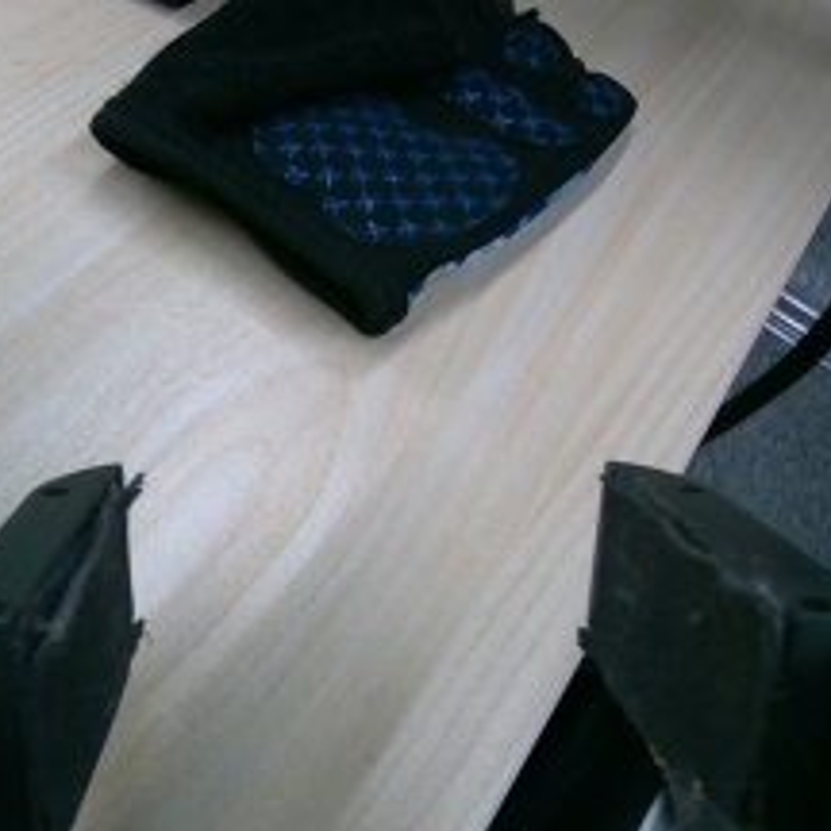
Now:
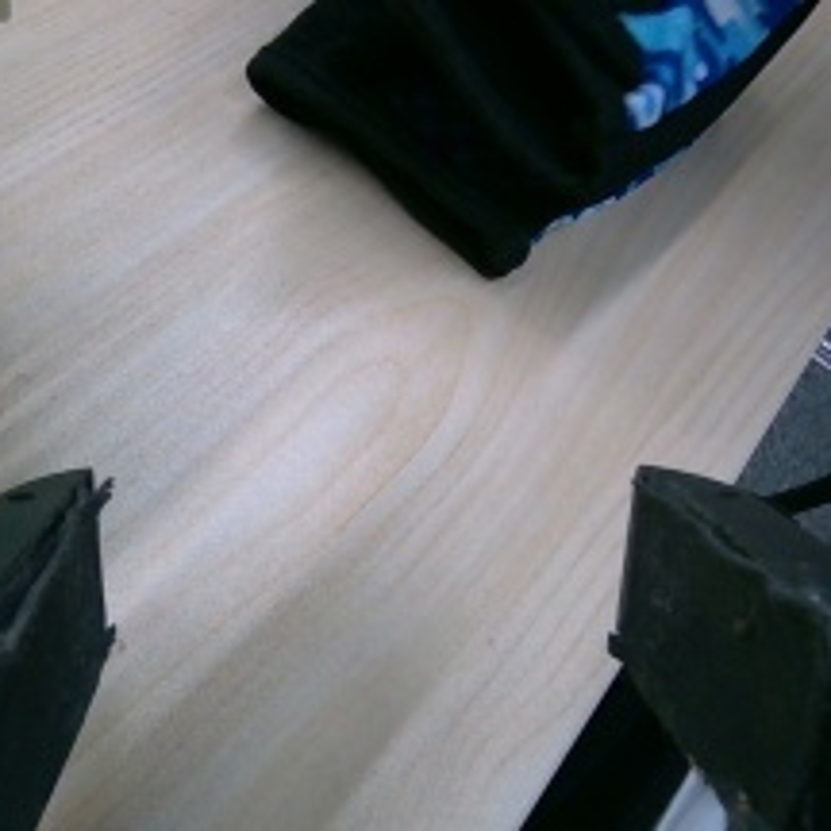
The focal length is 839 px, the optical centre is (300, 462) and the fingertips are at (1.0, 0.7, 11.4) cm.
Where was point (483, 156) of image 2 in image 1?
[353, 205]
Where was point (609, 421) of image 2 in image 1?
[505, 487]
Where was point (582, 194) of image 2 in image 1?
[467, 237]
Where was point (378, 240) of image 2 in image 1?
[246, 302]
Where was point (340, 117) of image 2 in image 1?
[195, 174]
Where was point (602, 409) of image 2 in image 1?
[496, 475]
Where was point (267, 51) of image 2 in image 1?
[112, 106]
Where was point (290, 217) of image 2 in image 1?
[147, 285]
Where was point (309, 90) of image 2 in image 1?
[159, 147]
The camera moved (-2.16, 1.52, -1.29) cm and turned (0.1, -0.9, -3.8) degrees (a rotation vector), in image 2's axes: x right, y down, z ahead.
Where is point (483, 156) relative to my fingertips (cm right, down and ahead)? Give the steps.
Same point in image 1: (353, 205)
Lens distortion: small
With the camera's turn undone = (353, 205) rotated by (-0.1, 0.9, 3.8) degrees = (383, 211)
Disparity in x = 383 - 483 = -100 px
Pixels from centre = 383 - 300 = 83 px
Depth = (focal length * move right - pixels from centre * move ahead) / disparity = (839 * (-2.16) - 83 * (-1.29)) / (-100) = (-1812.24 - (-107.07)) / (-100) = -1705.17 / (-100) = 17.1 cm
Right of the camera = (x - centre x) * depth / focal length = (483 - 300) * 17.1 / 839 = 3.7 cm
Down from the camera = (y - centre y) * depth / focal length = (156 - 462) * 17.1 / 839 = -6.2 cm
Offset = (right, down, depth) - fingertips = (3.7, -6.2, 17.1) - (1.0, 0.7, 11.4) = (2.7, -6.9, 5.7) cm
Would closing now pinch that exact spot? no
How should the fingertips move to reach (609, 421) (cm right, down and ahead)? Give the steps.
Same point in image 1: (505, 487)
Lens distortion: small
With the camera's turn undone = (505, 487) rotated by (-0.1, 0.9, 3.8) degrees = (517, 503)
Disparity in x = 517 - 609 = -92 px
Pixels from centre = 517 - 300 = 217 px
Depth = (focal length * move right - pixels from centre * move ahead) / disparity = (839 * (-2.16) - 217 * (-1.29)) / (-92) = (-1812.24 - (-279.93)) / (-92) = -1532.31 / (-92) = 16.7 cm
Right of the camera = (x - centre x) * depth / focal length = (609 - 300) * 16.7 / 839 = 6.2 cm
Down from the camera = (y - centre y) * depth / focal length = (421 - 462) * 16.7 / 839 = -0.8 cm
Offset = (right, down, depth) - fingertips = (6.2, -0.8, 16.7) - (1.0, 0.7, 11.4) = (5.2, -1.5, 5.3) cm
Would closing now pinch that exact spot? no
